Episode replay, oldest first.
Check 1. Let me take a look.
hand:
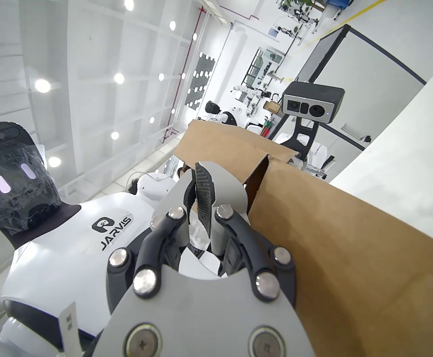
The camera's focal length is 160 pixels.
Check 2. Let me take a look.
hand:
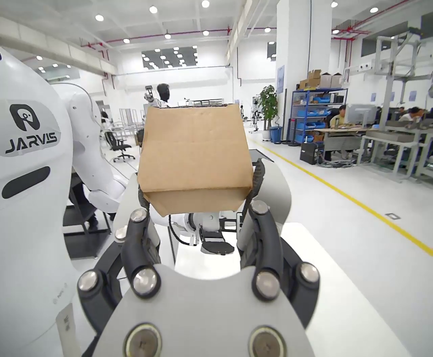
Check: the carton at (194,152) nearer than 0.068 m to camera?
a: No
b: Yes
a
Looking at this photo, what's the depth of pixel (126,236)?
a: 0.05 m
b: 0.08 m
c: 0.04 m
b
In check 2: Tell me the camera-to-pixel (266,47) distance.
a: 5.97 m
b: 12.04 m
a
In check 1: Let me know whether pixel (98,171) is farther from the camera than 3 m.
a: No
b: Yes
b
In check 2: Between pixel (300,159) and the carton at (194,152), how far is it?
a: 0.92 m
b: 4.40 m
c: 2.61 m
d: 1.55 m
b
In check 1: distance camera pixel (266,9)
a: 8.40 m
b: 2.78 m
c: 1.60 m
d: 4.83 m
d
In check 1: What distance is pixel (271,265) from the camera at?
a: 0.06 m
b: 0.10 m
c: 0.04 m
a
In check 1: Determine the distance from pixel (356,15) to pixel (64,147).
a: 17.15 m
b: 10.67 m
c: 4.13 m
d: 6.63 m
d
